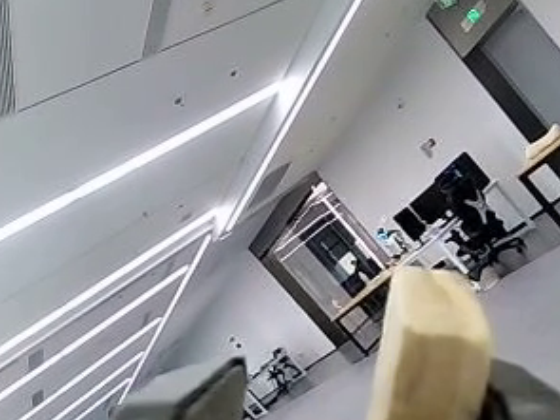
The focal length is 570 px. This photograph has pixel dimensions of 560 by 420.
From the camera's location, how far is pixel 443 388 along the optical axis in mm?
71

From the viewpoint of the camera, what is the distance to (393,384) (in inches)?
2.87

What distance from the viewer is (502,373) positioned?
2.97 inches

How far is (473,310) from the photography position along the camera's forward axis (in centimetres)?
7.6
